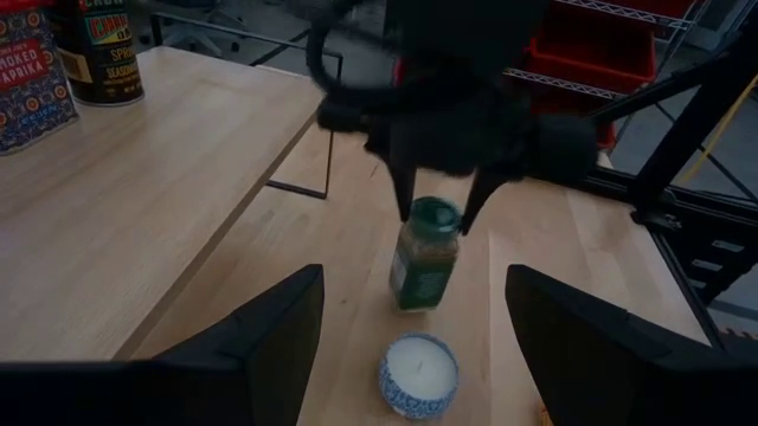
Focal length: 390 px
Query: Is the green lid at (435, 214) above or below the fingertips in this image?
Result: Above.
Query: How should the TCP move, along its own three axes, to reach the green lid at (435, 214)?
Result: Right by 3.2 centimeters, down by 4.9 centimeters, forward by 19.6 centimeters.
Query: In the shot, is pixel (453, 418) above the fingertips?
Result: No.
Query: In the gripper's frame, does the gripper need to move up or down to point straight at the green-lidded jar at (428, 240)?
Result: Down.
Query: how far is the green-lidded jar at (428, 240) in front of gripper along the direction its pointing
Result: 18.3 centimeters.
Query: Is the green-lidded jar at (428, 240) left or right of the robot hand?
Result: Right.
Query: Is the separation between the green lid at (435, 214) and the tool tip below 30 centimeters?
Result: Yes.
